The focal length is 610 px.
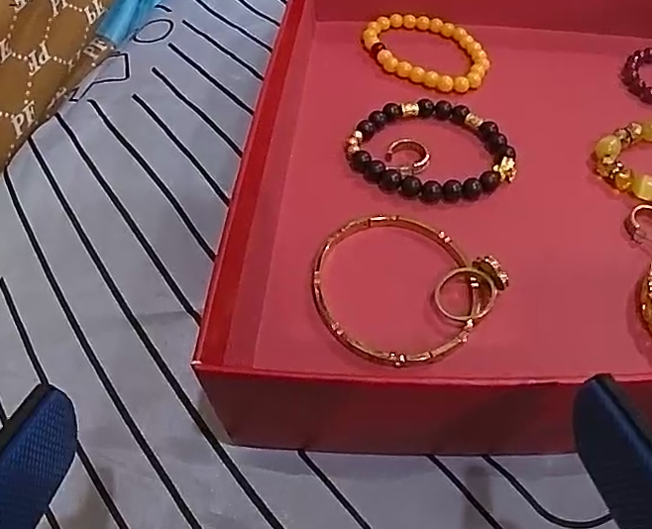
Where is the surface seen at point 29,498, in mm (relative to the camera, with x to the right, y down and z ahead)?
(-47, 39, 85)

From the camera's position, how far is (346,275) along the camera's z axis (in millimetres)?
209

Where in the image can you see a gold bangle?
[388,293]

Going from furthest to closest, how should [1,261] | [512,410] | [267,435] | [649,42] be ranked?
[649,42], [1,261], [267,435], [512,410]

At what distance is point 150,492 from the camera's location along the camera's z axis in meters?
0.166

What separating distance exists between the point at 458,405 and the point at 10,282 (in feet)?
0.560

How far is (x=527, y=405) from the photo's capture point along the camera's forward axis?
5.39 inches

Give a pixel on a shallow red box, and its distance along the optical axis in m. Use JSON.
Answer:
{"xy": [517, 403], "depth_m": 0.136}

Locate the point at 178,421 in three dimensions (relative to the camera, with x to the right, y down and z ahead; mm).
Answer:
(-45, 49, 180)

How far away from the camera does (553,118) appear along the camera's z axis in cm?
25.8

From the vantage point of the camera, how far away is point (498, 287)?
7.79 inches

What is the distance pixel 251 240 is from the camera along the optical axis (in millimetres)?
185

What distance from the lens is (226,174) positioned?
0.243m

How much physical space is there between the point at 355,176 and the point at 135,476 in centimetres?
14.0

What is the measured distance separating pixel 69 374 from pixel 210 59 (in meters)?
0.183

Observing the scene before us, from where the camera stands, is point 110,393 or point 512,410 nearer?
point 512,410

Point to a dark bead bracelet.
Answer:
[429,151]

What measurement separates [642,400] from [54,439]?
0.129 metres

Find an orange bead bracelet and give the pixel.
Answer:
[424, 51]

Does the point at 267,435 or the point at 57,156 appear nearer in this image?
the point at 267,435

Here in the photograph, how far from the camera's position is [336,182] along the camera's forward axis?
0.237m
